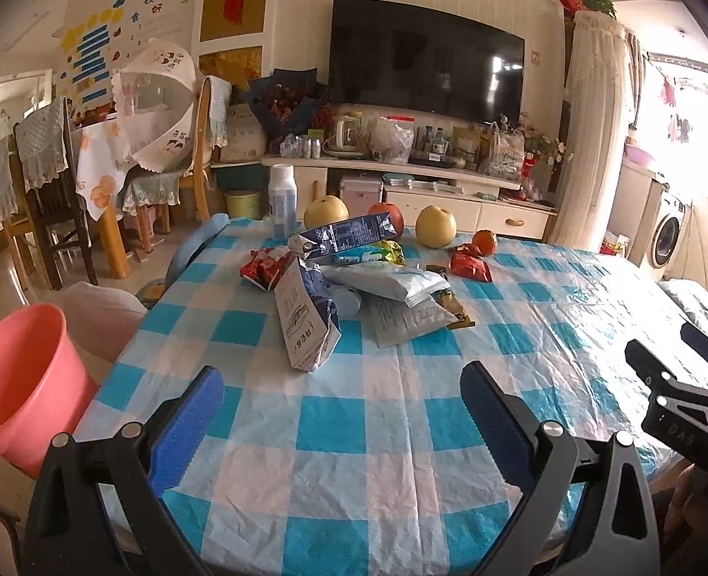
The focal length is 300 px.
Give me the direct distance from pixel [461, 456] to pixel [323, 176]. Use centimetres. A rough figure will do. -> 143 cm
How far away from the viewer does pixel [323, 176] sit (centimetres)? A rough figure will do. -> 143 cm
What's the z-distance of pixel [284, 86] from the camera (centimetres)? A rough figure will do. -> 130 cm
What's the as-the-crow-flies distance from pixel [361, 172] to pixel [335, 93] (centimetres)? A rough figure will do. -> 51 cm
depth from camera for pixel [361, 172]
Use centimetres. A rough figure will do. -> 150 cm
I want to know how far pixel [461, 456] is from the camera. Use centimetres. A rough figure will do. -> 21 cm
